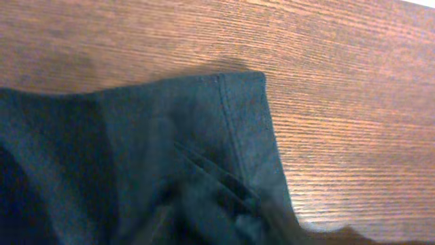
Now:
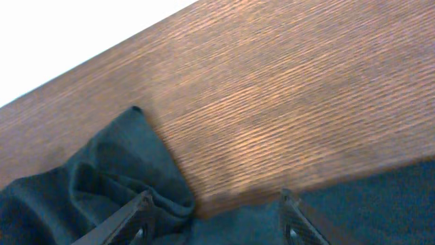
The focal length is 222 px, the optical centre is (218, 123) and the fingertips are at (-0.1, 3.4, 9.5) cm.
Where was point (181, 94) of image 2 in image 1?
[309, 88]
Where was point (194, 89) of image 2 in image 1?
[324, 92]
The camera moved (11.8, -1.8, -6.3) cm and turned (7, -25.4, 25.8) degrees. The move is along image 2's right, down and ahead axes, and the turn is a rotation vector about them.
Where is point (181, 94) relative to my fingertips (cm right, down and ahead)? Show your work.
Same point in image 1: (309, 88)
Lens distortion: small
Corrected for the turn = (309, 88) rotated by (-7, 25.4, -25.8) degrees = (422, 35)
Shift in x = 422 − 181 = 241 px
Pixels from centre = 422 − 218 = 204 px
Depth = (focal length × move right − pixels from centre × move ahead) / shift = (222 × 11.8 − 204 × (-6.3)) / 241 = (2619.6 − (-1285.2)) / 241 = 3904.8 / 241 = 16.2 cm
Right of the camera = (x − centre x) × depth / focal length = (181 − 218) × 16.2 / 222 = -2.7 cm
Down from the camera = (y − centre y) × depth / focal length = (94 − 123) × 16.2 / 222 = -2.1 cm
Offset = (right, down, depth) − fingertips = (-2.7, -2.1, 16.2) − (-0.1, 3.4, 9.5) = (-2.6, -5.5, 6.7) cm
Between the fingers? no
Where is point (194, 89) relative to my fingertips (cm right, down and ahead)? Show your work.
Same point in image 1: (324, 92)
Lens distortion: small
Corrected for the turn = (324, 92) rotated by (-7, 25.4, -25.8) degrees = (448, 27)
Shift in x = 448 − 194 = 254 px
Pixels from centre = 448 − 218 = 230 px
Depth = (focal length × move right − pixels from centre × move ahead) / shift = (222 × 11.8 − 230 × (-6.3)) / 254 = (2619.6 − (-1449)) / 254 = 4068.6 / 254 = 16.0 cm
Right of the camera = (x − centre x) × depth / focal length = (194 − 218) × 16.0 / 222 = -1.7 cm
Down from the camera = (y − centre y) × depth / focal length = (89 − 123) × 16.0 / 222 = -2.5 cm
Offset = (right, down, depth) − fingertips = (-1.7, -2.5, 16.0) − (-0.1, 3.4, 9.5) = (-1.6, -5.9, 6.5) cm
Between the fingers? no
